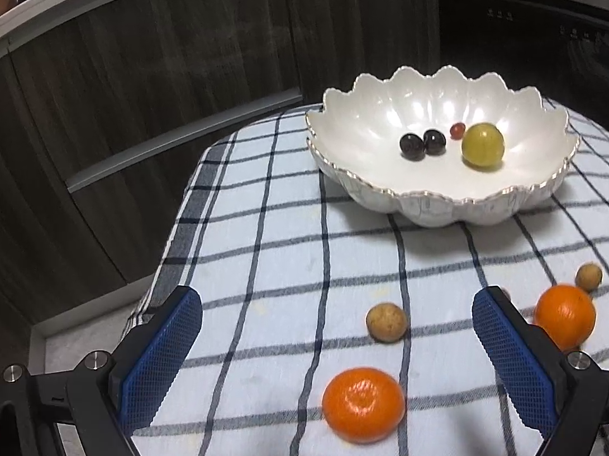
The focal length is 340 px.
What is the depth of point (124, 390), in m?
0.058
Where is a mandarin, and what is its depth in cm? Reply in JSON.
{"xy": [364, 404], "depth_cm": 15.1}
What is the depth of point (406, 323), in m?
0.211
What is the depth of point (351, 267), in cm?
27.3
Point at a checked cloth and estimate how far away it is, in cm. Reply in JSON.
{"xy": [284, 259], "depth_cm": 28.5}
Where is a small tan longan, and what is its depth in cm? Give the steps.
Position in the image: (386, 321)
Edge pixels: (365, 322), (409, 322)
Span in the image = 409 − 365 = 44 px
Physical span ≈ 2.8 cm
Depth = focal length × physical span / span in the image = 340 × 2.8 / 44 = 21.6 cm
